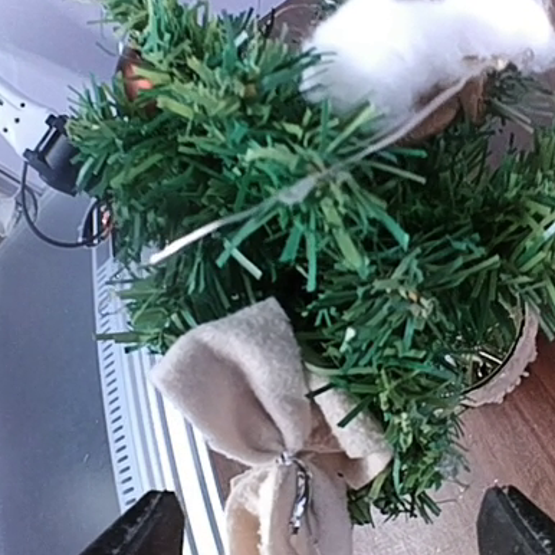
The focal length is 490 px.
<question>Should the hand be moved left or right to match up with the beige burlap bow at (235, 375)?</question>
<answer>left</answer>
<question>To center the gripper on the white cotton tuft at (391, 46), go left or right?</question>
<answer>right</answer>
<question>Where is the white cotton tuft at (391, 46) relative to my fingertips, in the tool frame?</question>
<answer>right by 1.4 cm, up by 9.0 cm, forward by 5.0 cm</answer>
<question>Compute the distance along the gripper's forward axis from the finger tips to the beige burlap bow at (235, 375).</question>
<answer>4.0 cm</answer>
